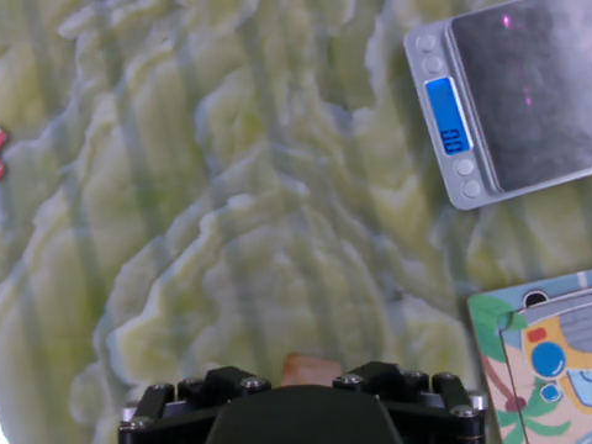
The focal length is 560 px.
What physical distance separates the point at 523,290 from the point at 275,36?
7.92 inches

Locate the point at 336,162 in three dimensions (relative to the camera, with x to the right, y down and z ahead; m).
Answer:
(0.023, -0.034, 0.319)

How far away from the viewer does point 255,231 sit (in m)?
0.32

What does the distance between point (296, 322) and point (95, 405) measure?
12.2cm

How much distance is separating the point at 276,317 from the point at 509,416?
0.14 meters

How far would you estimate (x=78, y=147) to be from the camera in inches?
12.81

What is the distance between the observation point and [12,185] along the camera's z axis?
32.5 cm

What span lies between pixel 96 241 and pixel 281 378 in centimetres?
13.1

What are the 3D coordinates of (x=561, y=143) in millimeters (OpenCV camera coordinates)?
(144, -42, 302)

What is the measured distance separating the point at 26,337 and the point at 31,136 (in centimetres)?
11.5

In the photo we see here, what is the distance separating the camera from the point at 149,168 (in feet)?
1.06

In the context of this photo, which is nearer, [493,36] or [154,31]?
[493,36]

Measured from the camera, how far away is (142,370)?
314mm

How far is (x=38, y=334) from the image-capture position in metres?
0.32

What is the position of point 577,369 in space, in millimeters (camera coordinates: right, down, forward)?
(153, 80, 299)

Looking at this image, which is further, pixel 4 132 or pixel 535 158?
pixel 4 132

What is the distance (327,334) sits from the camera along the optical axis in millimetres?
312

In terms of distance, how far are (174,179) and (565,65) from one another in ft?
0.74

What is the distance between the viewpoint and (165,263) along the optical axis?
1.045ft

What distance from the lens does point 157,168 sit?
0.32m
